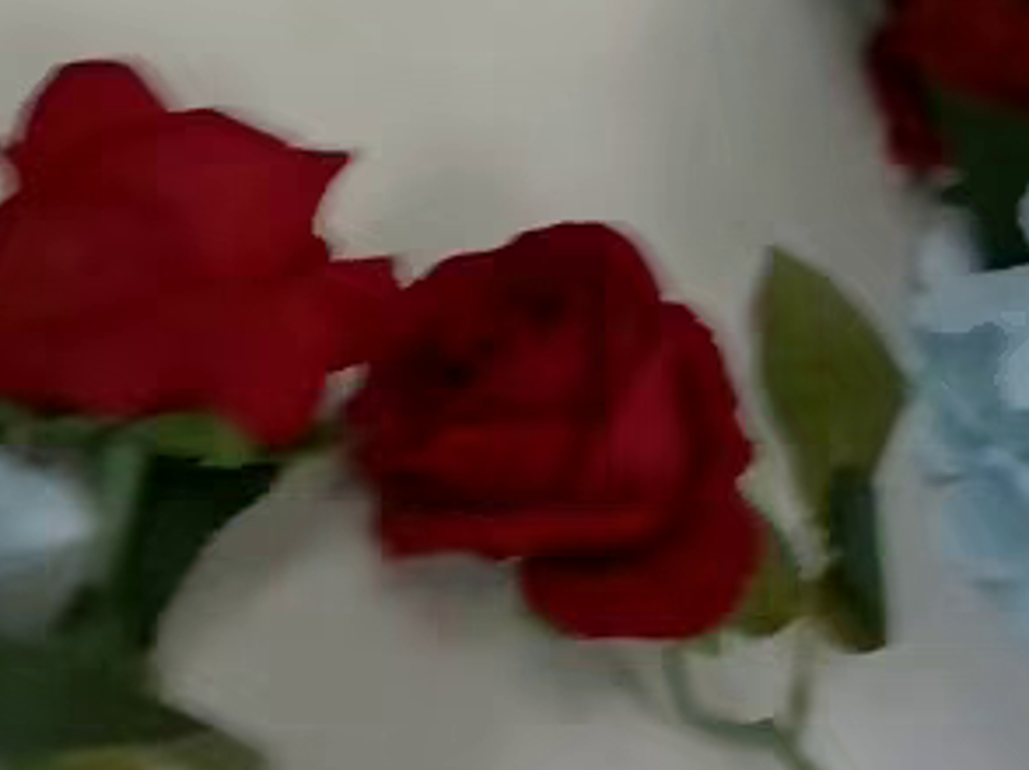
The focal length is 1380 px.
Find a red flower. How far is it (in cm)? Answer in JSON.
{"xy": [561, 411], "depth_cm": 26.2}
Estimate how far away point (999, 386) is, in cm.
37.1
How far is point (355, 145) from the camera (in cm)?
33.6
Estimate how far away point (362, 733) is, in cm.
29.1
